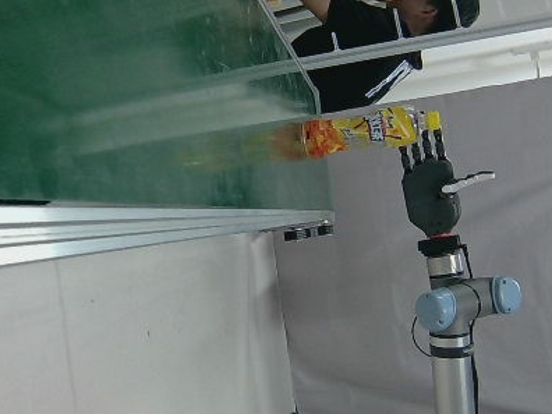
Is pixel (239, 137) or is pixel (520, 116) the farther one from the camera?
pixel (520, 116)
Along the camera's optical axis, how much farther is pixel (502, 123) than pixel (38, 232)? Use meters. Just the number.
1.46
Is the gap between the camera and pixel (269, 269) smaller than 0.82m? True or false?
False.
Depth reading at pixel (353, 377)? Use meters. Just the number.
1.74
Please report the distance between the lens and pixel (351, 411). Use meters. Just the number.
1.75
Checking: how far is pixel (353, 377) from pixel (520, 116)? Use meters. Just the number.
0.81
